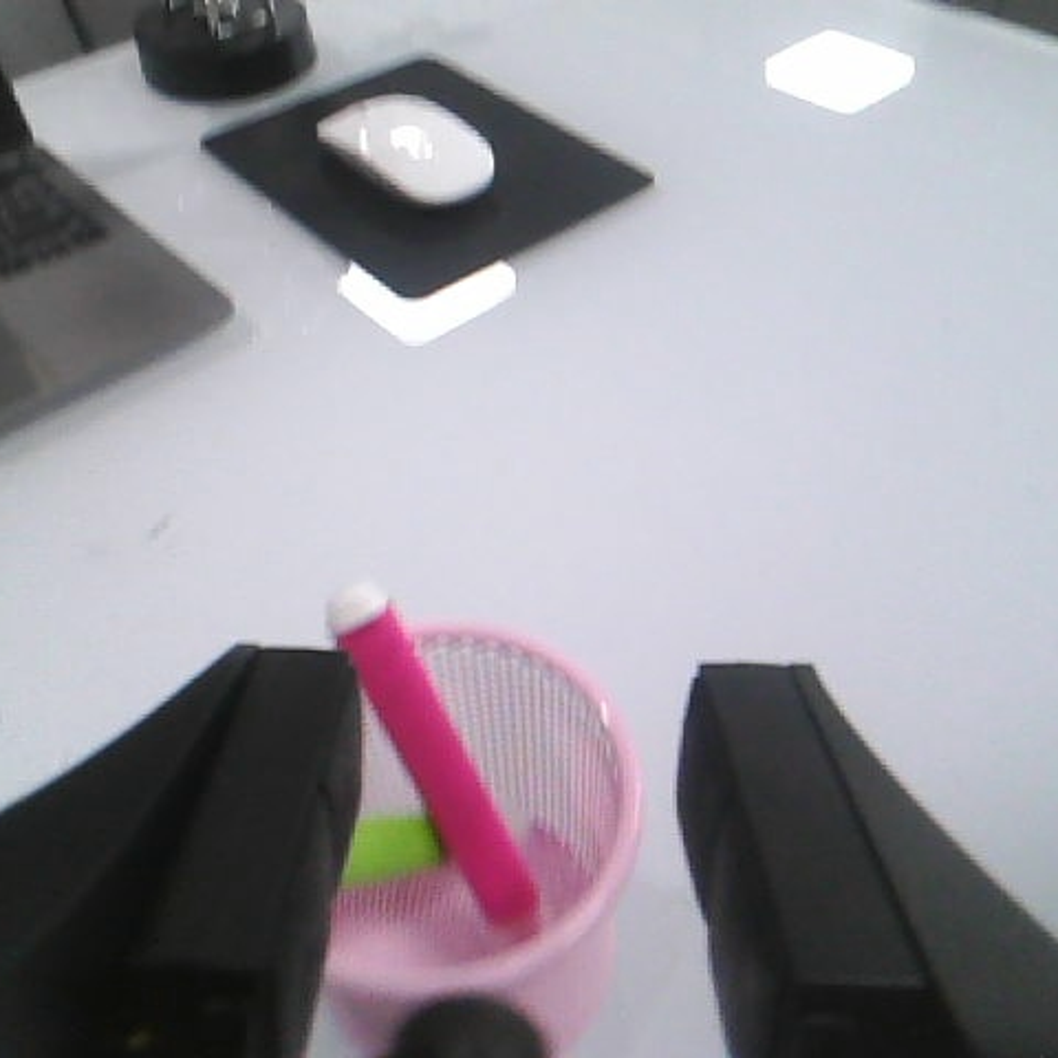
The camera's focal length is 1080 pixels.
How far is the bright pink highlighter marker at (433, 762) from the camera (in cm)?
24.8
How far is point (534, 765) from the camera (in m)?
0.28
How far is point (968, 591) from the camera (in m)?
0.38
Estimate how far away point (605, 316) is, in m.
0.49
